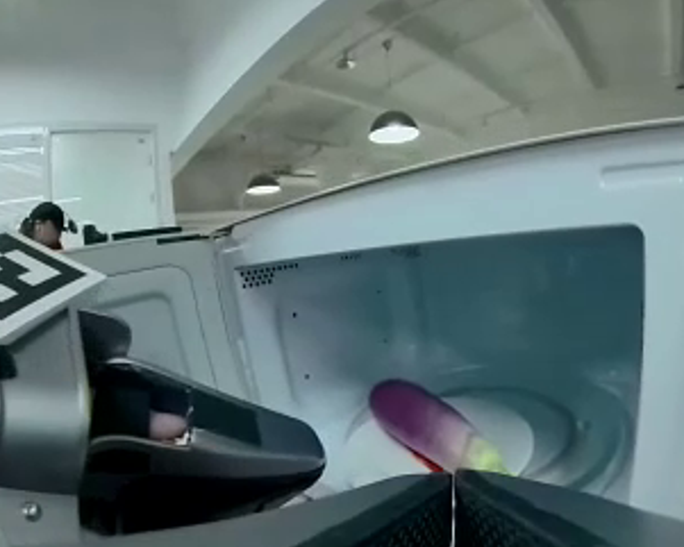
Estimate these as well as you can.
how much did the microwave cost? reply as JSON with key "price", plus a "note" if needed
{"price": null, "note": "can't tell the price from the photo"}
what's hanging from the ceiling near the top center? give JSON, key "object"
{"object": "dome-shaped pendant lamp"}
Who is nearer to the camera, the spot at pixel [657, 32] or the point seen at [198, 443]?
the point seen at [198, 443]
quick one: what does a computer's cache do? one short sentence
It keeps frequently used data close at hand so it can be accessed faster.
Tell me if the spot at pixel [641, 105] is farther away than the spot at pixel [273, 28]. Write 1 for yes and 0 for no.
1
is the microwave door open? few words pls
Yes, it's open.
Is the spot at pixel [623, 139] or the spot at pixel [373, 323] the nearer one?
the spot at pixel [623, 139]
